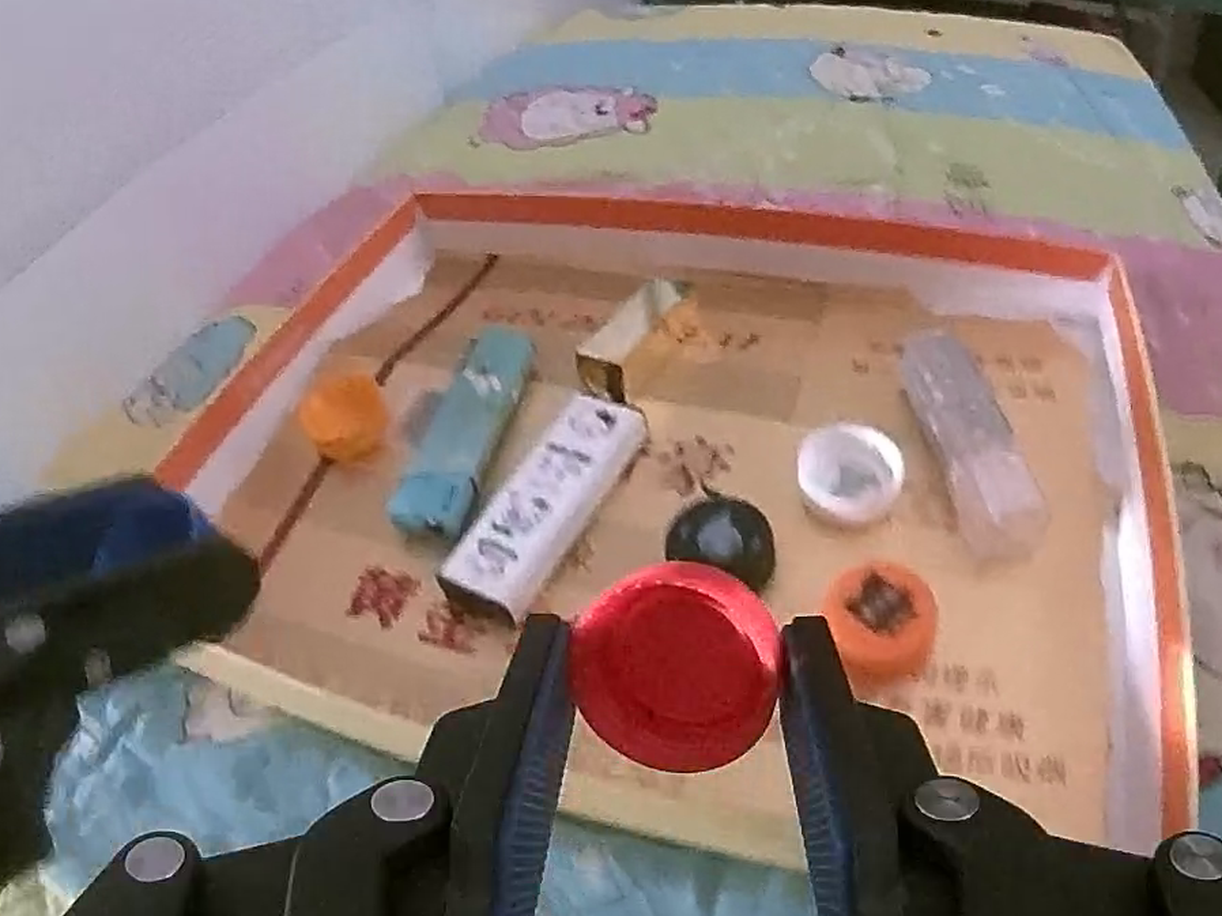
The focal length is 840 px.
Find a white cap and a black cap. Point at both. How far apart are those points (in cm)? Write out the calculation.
White cap: pixel (848, 474), depth ≈ 23.8 cm
Black cap: pixel (717, 539), depth ≈ 22.0 cm
Gap in the image plane ≈ 4.1 cm
Depth gap = 23.8 − 22.0 = 1.8 cm
Total distance = √(gap in the image plane² + depth gap²) = √(4.1² + 1.8²) = 4.5 cm
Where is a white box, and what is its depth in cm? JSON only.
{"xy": [543, 511], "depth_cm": 23.2}
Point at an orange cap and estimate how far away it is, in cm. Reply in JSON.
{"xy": [340, 414], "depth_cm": 26.9}
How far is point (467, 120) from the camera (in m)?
0.510
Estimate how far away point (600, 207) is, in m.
0.334
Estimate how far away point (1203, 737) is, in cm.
17.6
